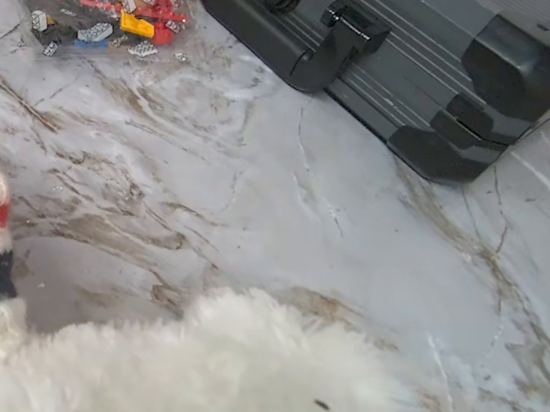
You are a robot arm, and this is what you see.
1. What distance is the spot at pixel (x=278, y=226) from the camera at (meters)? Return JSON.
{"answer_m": 0.339}
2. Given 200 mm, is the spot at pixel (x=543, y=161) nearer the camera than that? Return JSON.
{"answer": false}
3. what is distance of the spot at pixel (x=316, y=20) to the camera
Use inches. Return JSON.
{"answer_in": 15.9}
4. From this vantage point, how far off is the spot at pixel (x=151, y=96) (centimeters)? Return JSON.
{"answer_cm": 36.1}
